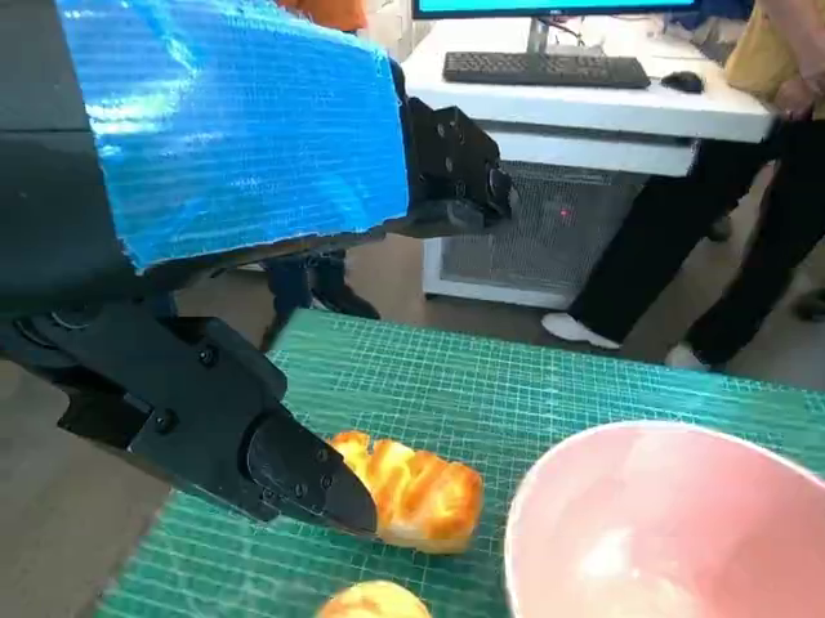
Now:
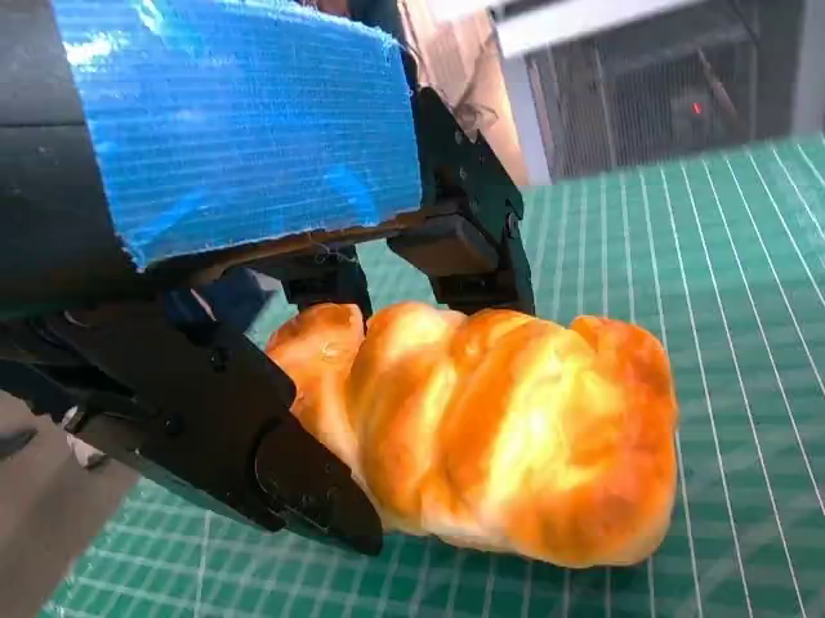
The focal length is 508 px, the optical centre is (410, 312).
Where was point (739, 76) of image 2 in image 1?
[594, 203]
